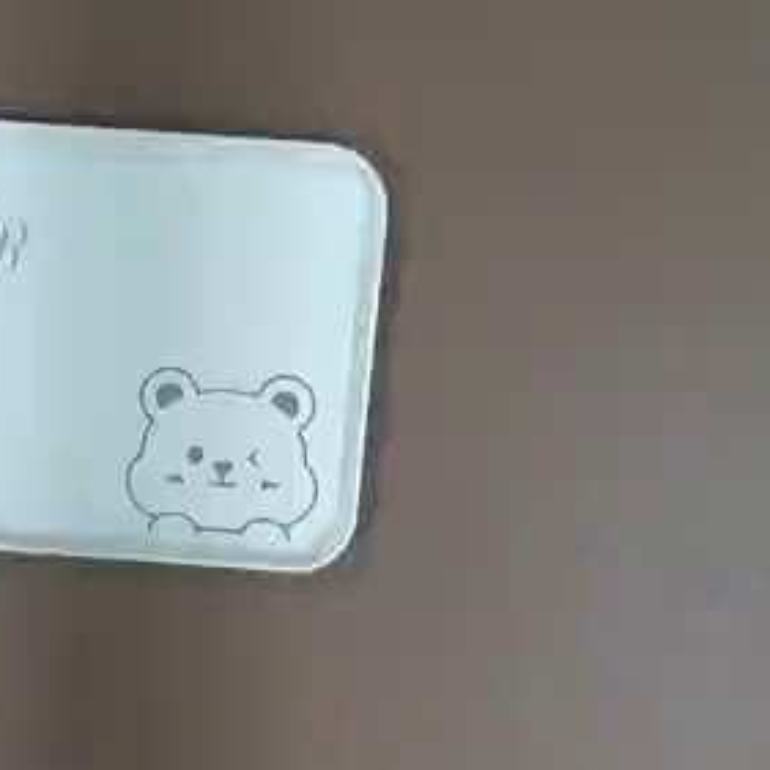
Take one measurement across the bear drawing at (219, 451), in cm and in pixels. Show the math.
Real size ≈ 9.0 cm
Opposite edges: (142, 448), (309, 456)
Size in the image = √((309 - 142)² + (456 - 448)²) = 167 px
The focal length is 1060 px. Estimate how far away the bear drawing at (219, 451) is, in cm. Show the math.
Distance = focal length · real size / size in the image = 1060 · 9.0 / 167 = 57.1 cm
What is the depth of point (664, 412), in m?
0.56
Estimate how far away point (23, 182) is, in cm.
54.3
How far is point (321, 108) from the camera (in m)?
0.53
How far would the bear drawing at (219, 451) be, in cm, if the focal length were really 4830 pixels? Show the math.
Distance = focal length · real size / size in the image = 4830 · 9.0 / 167 = 260.3 cm
